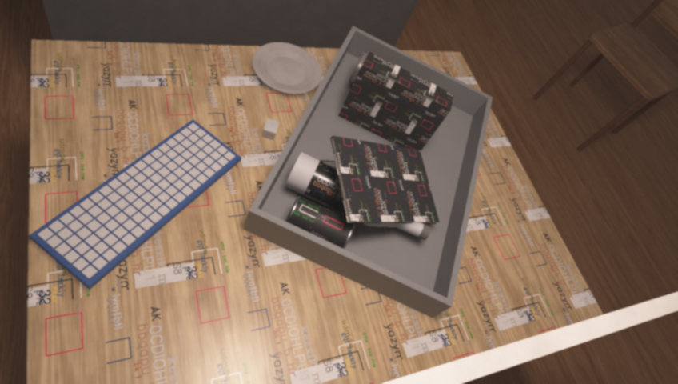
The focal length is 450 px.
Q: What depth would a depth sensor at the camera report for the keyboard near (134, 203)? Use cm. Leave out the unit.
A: 78.7
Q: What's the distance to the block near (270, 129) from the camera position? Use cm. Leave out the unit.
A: 95.0
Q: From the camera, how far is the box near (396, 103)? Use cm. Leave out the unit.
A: 97.8
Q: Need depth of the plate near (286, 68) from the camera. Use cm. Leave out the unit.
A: 108.5
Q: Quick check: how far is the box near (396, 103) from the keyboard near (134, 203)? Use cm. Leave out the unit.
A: 56.0
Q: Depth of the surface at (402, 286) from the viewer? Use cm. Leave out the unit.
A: 80.9
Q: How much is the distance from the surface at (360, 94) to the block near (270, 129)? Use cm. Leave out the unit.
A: 21.1
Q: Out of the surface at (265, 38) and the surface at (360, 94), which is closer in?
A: surface at (360, 94)
